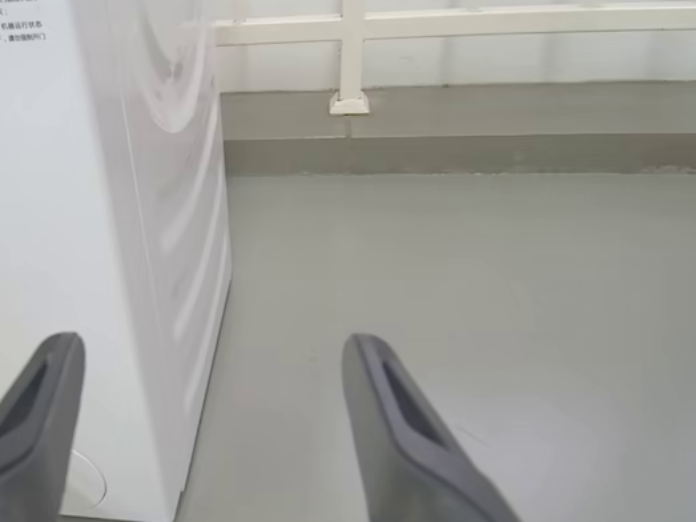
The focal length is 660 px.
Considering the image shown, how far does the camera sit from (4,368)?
1.453 ft

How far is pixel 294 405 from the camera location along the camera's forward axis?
0.726 m

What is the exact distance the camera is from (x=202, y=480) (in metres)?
0.626

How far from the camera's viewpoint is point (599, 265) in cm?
98.4

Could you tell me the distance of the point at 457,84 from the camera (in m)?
1.395

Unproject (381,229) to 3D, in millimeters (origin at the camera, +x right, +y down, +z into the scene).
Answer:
(46, -46, 1054)

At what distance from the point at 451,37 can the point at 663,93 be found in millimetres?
386

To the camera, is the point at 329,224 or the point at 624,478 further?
the point at 329,224

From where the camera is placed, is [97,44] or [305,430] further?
[305,430]

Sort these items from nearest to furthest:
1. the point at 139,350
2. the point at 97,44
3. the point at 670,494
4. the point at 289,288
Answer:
the point at 97,44 < the point at 139,350 < the point at 670,494 < the point at 289,288

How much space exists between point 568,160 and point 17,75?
1036 millimetres

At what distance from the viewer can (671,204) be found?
1.127 metres

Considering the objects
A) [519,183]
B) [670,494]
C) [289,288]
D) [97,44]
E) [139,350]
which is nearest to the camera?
[97,44]

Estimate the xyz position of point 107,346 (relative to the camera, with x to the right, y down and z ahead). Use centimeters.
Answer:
(-16.6, 6.0, 43.1)

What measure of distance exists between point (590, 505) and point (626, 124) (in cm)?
77.1

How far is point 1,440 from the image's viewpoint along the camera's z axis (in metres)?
0.077

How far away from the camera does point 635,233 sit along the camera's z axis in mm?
1051

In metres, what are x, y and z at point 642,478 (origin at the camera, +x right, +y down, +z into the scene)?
(0.269, 0.205, 0.671)

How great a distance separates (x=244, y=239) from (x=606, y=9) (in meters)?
0.734

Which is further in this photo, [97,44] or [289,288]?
[289,288]

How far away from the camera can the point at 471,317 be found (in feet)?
2.877

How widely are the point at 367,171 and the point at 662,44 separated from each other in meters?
0.594

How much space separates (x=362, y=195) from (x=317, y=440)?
0.555 metres
